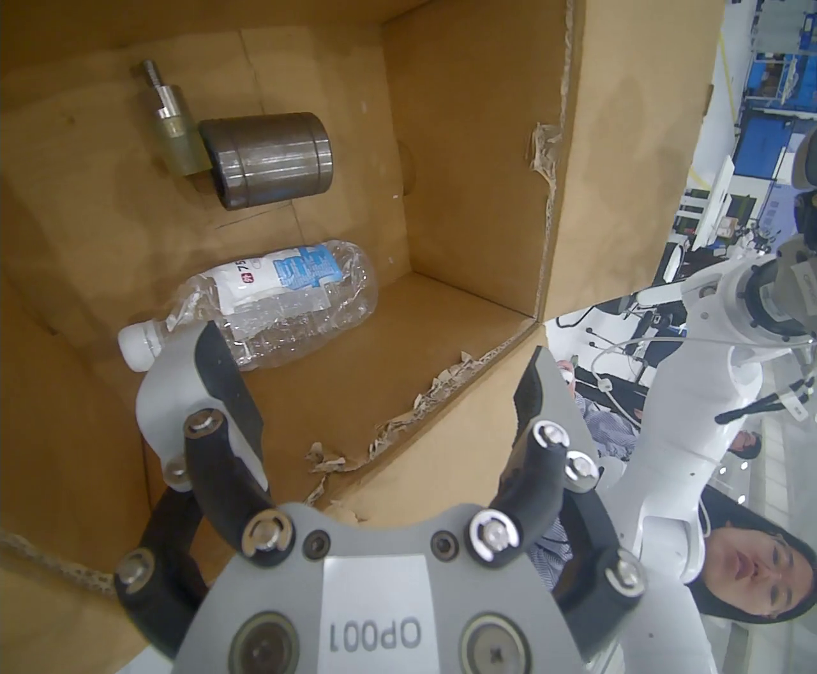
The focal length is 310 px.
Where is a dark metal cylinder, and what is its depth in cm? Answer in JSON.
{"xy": [265, 157], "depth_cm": 17.6}
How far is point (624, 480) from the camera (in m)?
0.38
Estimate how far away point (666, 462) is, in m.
0.33
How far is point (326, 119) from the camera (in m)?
0.24
